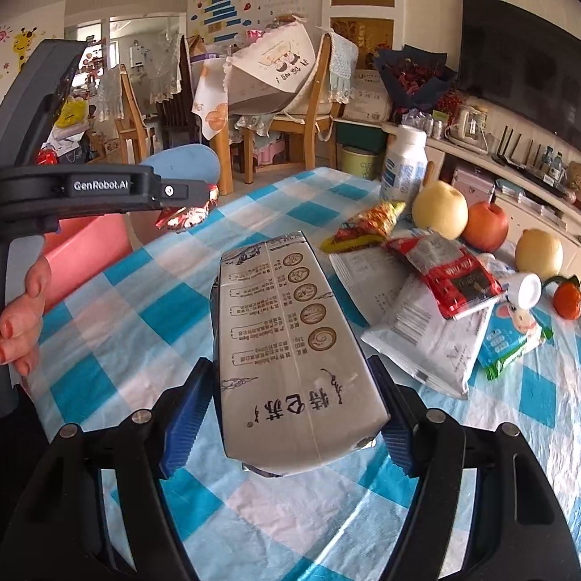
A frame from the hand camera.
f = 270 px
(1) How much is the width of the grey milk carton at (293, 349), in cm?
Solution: 5.5
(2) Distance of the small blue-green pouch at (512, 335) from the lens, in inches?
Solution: 7.4
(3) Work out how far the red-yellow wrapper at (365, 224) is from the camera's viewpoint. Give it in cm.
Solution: 27.2
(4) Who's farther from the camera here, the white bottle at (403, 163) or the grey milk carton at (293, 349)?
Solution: white bottle
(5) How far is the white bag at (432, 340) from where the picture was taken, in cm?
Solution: 18.6
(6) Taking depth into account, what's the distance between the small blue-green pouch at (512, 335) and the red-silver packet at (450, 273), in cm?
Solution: 9.7
